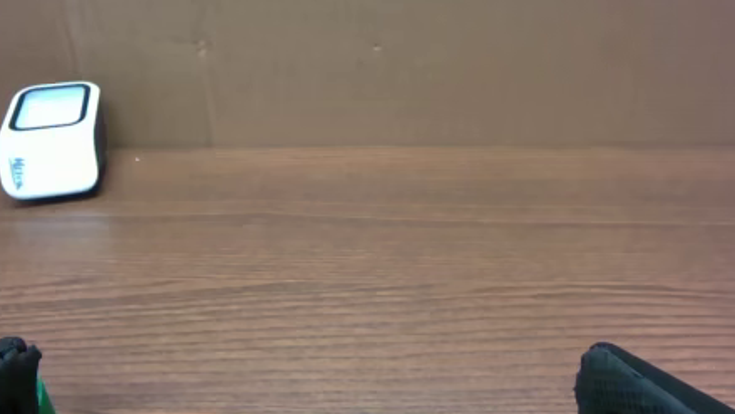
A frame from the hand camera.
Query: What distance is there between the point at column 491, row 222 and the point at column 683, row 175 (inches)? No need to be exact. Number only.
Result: 9
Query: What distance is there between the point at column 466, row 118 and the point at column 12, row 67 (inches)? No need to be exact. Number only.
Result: 21
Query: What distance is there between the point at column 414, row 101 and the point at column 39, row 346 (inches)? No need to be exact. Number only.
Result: 17
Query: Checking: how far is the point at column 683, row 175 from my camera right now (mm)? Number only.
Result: 564
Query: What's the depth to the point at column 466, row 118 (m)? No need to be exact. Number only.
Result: 0.61
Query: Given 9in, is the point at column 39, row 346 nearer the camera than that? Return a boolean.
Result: false
